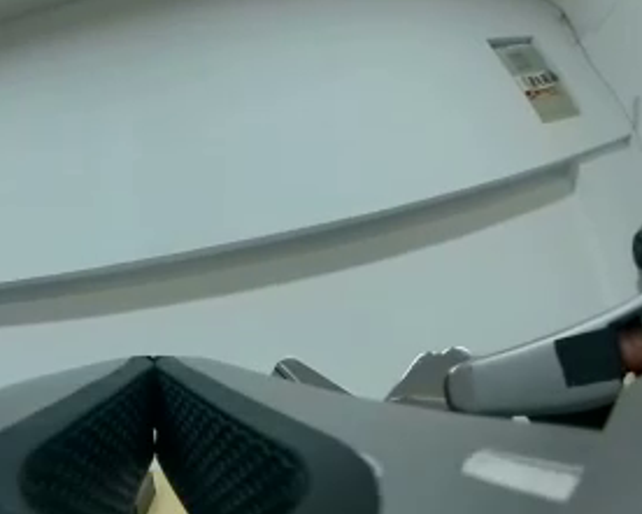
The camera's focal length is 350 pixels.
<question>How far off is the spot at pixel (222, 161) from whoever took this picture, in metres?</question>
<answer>1.346 metres</answer>
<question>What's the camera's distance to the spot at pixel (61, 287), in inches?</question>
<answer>46.6 inches</answer>
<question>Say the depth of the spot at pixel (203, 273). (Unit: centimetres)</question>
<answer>138.2 centimetres</answer>
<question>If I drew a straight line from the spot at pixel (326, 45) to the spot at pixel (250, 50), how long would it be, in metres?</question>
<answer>0.406 metres</answer>
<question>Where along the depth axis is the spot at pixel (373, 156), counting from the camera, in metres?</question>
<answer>1.535 metres</answer>
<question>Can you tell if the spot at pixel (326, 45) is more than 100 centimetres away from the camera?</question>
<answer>yes</answer>
